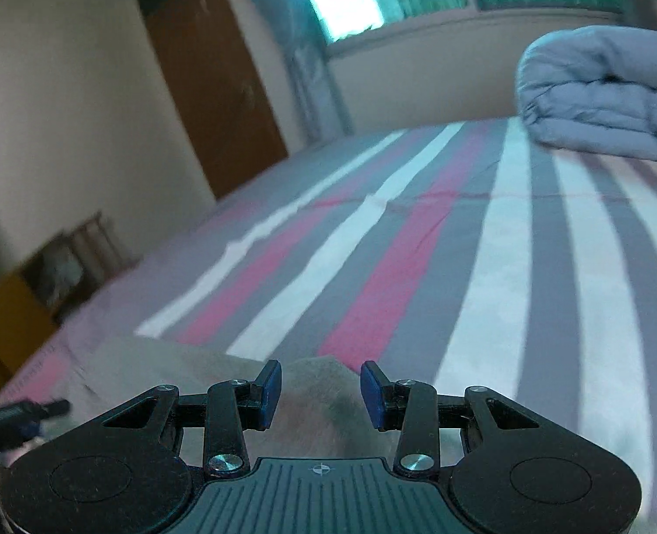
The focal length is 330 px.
<question>What's the depth to the surface at [170, 98] in inches? A rough figure will do. Leave out the unit.</question>
<answer>77</answer>
<question>The wide bed at [519, 268] — depth in inches? A rough figure will do. Leave out the unit.</question>
<answer>9</answer>
<question>From where this photo was taken, how far away is the surface at [540, 85] in inches? A rough figure will do. Leave out the unit.</question>
<answer>17</answer>
<question>Checking: how far is the striped bed at [519, 294] from my camera right now in inches? A rough figure will do. Leave out the unit.</question>
<answer>8</answer>
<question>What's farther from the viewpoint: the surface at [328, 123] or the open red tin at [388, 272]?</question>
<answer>Open red tin not found</answer>
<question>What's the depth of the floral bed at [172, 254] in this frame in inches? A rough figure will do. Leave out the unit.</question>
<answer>No floral bed in view</answer>
